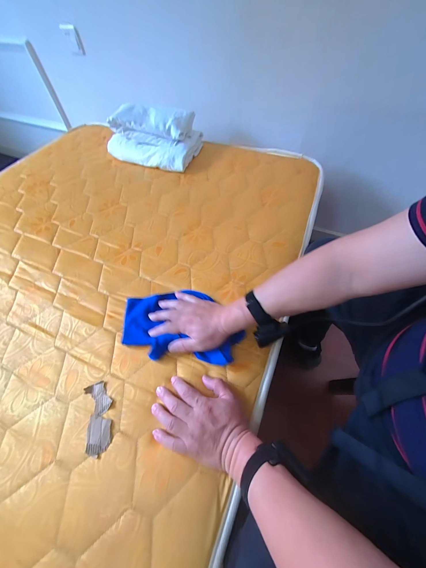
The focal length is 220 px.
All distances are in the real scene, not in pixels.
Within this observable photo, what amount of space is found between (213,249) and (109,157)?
0.65m

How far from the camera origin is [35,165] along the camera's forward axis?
2.834 ft

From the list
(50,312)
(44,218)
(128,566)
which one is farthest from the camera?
(44,218)

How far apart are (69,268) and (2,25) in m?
1.37

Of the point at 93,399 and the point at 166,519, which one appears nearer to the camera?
the point at 166,519

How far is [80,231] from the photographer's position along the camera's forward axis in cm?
67.4

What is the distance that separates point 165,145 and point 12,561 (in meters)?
1.05

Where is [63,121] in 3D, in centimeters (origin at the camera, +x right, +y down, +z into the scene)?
(-89.7, -97.3, 132.3)

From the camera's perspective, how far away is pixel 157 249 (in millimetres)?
616

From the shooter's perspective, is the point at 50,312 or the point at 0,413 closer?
the point at 0,413

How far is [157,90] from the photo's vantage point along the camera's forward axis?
3.580ft

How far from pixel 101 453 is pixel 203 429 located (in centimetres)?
17.9

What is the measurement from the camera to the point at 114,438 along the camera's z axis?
38.5 centimetres

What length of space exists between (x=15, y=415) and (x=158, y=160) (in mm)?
817

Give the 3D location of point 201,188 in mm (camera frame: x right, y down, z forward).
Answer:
(-41, -332, 765)

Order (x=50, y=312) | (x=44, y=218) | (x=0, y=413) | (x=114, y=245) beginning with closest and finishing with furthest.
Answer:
1. (x=0, y=413)
2. (x=50, y=312)
3. (x=114, y=245)
4. (x=44, y=218)

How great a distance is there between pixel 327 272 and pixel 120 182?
2.521 ft

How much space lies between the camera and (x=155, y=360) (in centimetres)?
45.1

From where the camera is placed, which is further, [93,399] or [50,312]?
[50,312]

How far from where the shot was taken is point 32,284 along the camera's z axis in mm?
568

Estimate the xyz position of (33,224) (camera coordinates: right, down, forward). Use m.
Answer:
(-0.560, -0.186, 0.688)

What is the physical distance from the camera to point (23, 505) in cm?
34.3

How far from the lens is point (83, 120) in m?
1.34
